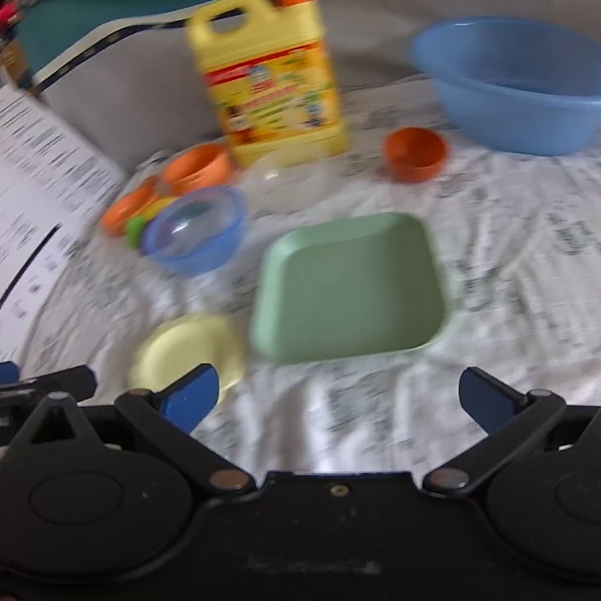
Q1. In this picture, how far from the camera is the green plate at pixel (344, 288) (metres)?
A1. 0.297 metres.

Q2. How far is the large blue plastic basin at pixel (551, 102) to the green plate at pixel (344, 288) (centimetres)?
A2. 25.0 centimetres.

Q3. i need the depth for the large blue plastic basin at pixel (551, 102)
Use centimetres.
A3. 26.8 centimetres.

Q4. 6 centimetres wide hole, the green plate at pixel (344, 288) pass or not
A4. Nope.

